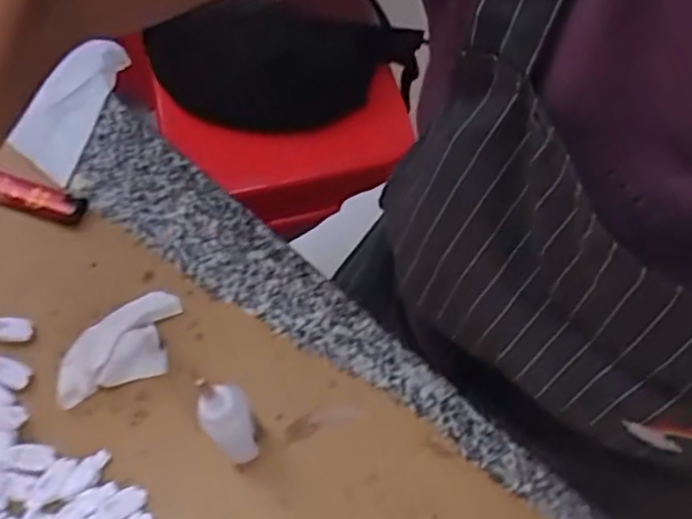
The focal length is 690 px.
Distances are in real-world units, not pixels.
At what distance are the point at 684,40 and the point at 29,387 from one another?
348 millimetres

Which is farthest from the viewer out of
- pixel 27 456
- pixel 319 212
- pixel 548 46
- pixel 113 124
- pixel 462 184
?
pixel 319 212

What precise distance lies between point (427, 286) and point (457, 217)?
0.174 feet

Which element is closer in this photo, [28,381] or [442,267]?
[442,267]

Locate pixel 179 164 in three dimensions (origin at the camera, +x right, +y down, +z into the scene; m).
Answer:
(-0.108, -0.062, 0.451)

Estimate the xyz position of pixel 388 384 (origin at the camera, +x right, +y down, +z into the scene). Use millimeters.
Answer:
(23, 68, 376)

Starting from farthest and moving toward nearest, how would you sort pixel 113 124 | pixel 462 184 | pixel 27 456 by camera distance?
pixel 113 124
pixel 27 456
pixel 462 184

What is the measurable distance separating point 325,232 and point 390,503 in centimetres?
28.1

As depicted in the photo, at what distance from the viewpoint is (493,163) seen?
266 mm

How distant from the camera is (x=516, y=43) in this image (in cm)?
23.6

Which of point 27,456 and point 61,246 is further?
point 61,246

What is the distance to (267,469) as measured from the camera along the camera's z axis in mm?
352

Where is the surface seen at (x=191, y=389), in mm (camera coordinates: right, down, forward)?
(-83, 70, 373)

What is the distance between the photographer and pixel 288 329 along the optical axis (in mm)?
393

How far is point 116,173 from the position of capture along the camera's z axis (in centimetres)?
44.8

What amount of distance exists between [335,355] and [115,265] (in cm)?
14.6

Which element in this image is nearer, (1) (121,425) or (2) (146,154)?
(1) (121,425)

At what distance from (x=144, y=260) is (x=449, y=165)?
0.717 ft

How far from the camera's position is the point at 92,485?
34.5 cm

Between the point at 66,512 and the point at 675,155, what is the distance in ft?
1.018

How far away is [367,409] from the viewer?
0.368 m

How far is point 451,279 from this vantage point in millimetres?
312

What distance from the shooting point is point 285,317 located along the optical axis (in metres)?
0.396
